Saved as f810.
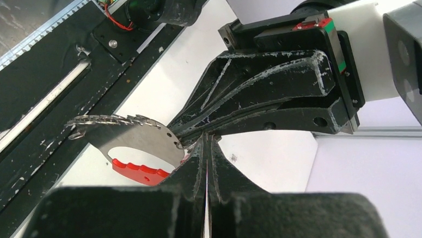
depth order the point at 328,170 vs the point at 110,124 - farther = The point at 328,170
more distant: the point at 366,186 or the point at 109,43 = The point at 366,186
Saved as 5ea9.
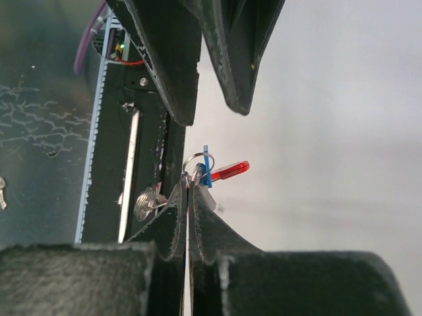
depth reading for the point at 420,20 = 0.610 m
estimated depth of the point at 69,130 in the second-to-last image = 0.359 m
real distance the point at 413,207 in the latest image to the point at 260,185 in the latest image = 0.285 m
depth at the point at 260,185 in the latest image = 0.507 m
